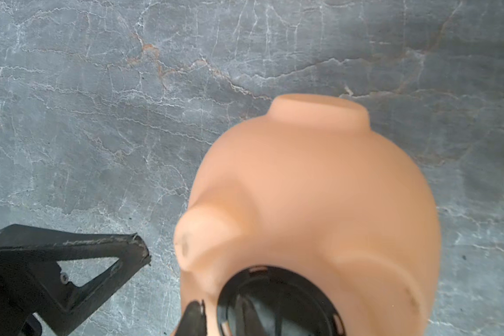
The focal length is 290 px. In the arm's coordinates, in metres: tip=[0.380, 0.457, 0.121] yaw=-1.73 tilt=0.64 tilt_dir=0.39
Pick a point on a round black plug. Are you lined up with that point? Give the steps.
Round black plug: at (290, 330)
Going straight down, the gripper lands at: (230, 301)
Offset right in the picture ≈ 0.020 m
Offset up in the picture ≈ -0.007 m
Picture right, in the arm's axes = (cos(yaw), sin(yaw)) = (cos(-1.73), sin(-1.73)) = (-0.159, -0.987)
Picture up, in the arm's axes = (-sin(yaw), cos(yaw)) = (0.987, -0.159)
Move = offset right × picture right + offset up × picture up = 0.020 × (-0.159, -0.987) + (-0.007) × (0.987, -0.159) = (-0.010, -0.019) m
New position = tip + move = (0.380, 0.457) + (-0.010, -0.019) = (0.370, 0.438) m
Length of the move = √((-0.010)² + (-0.019)²) = 0.021 m
Lined up (within 0.02 m)? 0.021 ≥ 0.02, so no
